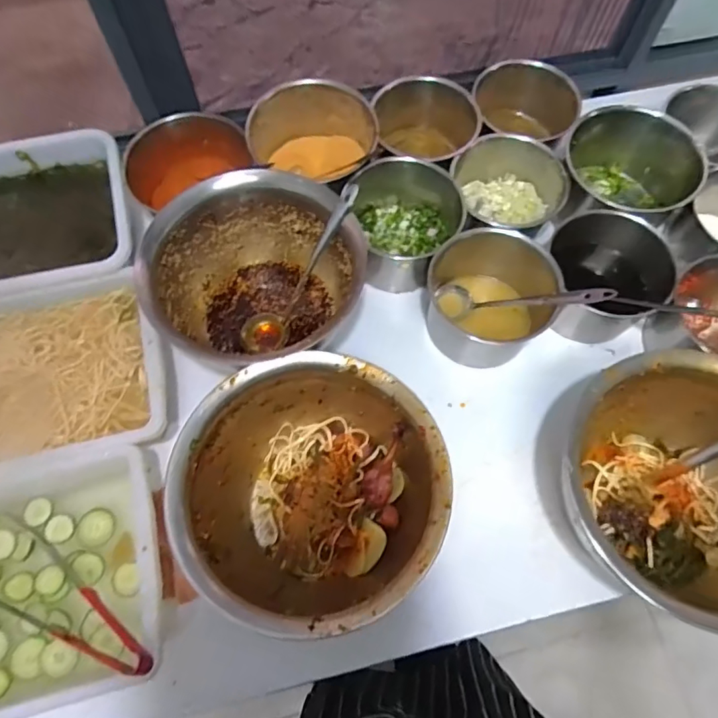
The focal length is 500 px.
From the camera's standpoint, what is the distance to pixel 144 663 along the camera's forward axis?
49.7 centimetres

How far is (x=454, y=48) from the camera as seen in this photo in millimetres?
2399

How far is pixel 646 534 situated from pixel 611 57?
795 mm

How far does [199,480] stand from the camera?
1.933 ft

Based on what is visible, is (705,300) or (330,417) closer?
(330,417)

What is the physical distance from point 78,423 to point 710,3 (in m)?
1.19

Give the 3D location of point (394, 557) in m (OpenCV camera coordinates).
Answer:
(0.042, 0.234, 0.594)

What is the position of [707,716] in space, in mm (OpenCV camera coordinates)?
(823, 845, 1191)

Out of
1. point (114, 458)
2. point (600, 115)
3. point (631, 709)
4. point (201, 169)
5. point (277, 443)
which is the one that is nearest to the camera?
point (114, 458)

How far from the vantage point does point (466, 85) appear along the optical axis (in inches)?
33.37

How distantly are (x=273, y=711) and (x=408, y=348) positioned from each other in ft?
2.88

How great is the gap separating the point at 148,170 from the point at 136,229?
0.314 feet

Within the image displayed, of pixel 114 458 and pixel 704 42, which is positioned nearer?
pixel 114 458

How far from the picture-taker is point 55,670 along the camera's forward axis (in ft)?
1.74

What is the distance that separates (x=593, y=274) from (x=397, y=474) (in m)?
0.44

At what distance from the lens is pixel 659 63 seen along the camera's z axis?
3.124ft

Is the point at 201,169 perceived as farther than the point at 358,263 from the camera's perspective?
Yes

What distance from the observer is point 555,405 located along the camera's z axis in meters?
0.69

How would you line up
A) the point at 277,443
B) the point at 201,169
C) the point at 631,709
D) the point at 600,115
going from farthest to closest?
the point at 631,709, the point at 201,169, the point at 600,115, the point at 277,443

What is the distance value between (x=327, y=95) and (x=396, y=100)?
112 millimetres

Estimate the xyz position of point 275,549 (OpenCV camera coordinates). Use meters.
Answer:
(-0.104, 0.238, 0.630)

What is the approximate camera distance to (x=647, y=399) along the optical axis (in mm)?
647

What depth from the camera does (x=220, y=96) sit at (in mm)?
2364
